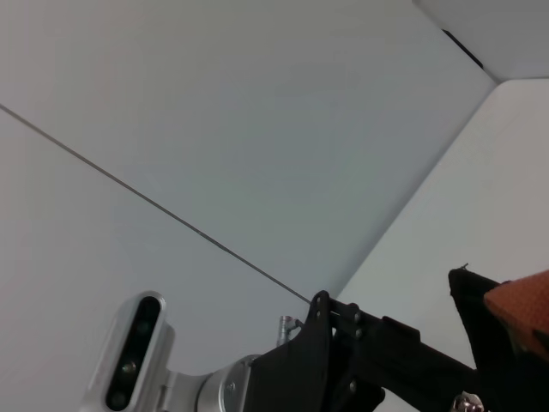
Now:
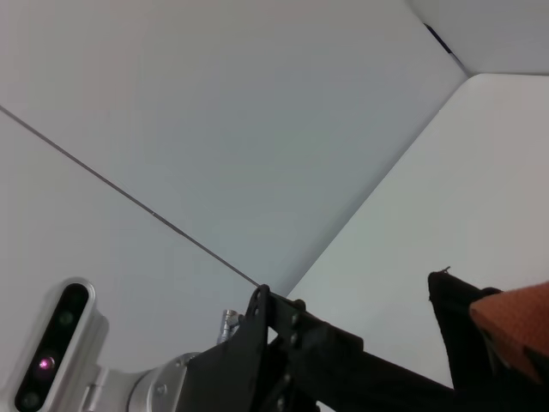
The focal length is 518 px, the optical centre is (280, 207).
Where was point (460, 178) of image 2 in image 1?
[493, 182]
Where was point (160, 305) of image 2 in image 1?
[211, 319]
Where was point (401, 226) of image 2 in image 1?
[438, 232]
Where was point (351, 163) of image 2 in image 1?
[385, 175]
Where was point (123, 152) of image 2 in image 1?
[170, 177]
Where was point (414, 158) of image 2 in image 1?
[448, 166]
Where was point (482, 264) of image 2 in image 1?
[519, 265]
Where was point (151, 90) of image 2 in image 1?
[193, 119]
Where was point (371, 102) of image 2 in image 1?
[401, 115]
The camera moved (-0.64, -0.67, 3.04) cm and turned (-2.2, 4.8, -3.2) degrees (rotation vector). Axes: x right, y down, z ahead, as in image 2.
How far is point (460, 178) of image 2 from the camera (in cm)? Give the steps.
In image 1: (493, 182)
Lens distortion: small
Corrected for the turn = (493, 182) rotated by (2.2, -4.8, 3.2) degrees = (446, 173)
Parallax in x = 446 - 460 = -14 px
Pixels from centre = 446 - 280 = 166 px
Depth = (focal length * move right - pixels from centre * move ahead) / parallax = (518 * (-0.64) - 166 * 3.04) / (-14) = (-331.52 - 504.64) / (-14) = -836.16 / (-14) = 59.7 cm
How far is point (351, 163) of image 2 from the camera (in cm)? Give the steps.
In image 1: (385, 175)
Lens distortion: small
Corrected for the turn = (385, 175) rotated by (2.2, -4.8, 3.2) degrees = (343, 160)
Parallax in x = 343 - 351 = -8 px, too small to triangulate
Depth ≈ 68.9 cm
